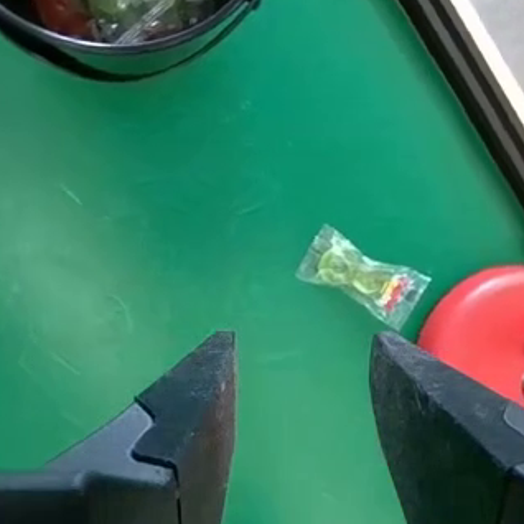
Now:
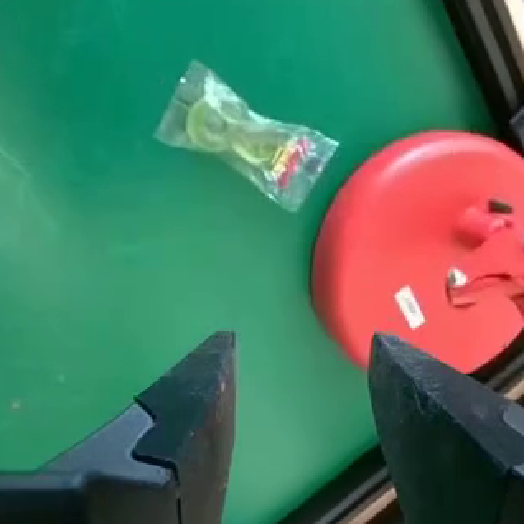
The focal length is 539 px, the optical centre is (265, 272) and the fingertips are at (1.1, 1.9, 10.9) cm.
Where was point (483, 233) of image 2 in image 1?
out of view
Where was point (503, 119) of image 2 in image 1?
out of view
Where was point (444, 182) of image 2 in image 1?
[513, 306]
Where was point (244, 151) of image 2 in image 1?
[360, 285]
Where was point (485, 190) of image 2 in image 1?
out of view
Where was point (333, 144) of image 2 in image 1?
[426, 279]
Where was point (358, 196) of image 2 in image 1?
[445, 318]
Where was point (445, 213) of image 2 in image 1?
[516, 330]
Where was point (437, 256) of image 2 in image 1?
[512, 363]
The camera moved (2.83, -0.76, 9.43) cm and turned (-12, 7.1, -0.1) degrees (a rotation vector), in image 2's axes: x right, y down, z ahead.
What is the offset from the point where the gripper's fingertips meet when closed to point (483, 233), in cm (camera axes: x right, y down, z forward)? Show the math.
Match in image 1: out of view, so can't triangulate
Depth by eye ≈ 27.3 cm
Right of the camera = (x - centre x) · depth / focal length = (483 - 265) · 27.3 / 539 = 11.0 cm
Down from the camera = (y - centre y) · depth / focal length = (233 - 272) · 27.3 / 539 = -2.0 cm
From the fingertips = (right, down, depth) - fingertips = (11.0, -2.0, 27.3) - (1.1, 1.9, 10.9) = (9.9, -3.9, 16.4) cm
If I closed now, would that point be between the fingertips? no
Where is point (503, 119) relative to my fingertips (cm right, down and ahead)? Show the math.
Match in image 1: out of view, so can't triangulate
Depth by eye ≈ 29.8 cm
Right of the camera = (x - centre x) · depth / focal length = (503 - 265) · 29.8 / 539 = 13.2 cm
Down from the camera = (y - centre y) · depth / focal length = (119 - 272) · 29.8 / 539 = -8.5 cm
From the fingertips = (right, down, depth) - fingertips = (13.2, -8.5, 29.8) - (1.1, 1.9, 10.9) = (12.1, -10.4, 18.9) cm
If I closed now, would that point be between the fingertips? no
